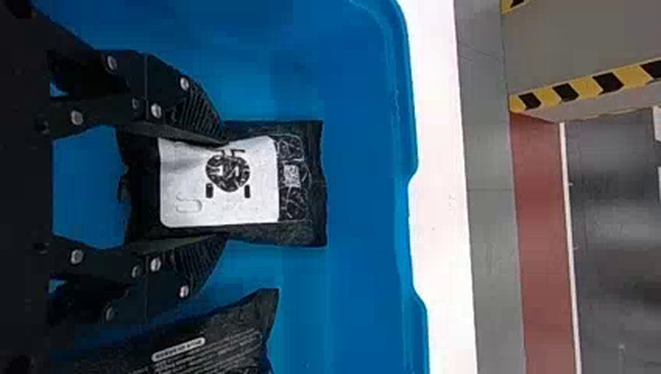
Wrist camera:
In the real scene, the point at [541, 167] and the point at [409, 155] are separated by 2.61 metres, point to point.
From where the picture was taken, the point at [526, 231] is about 2.20 metres away.
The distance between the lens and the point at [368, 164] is 0.24 metres.
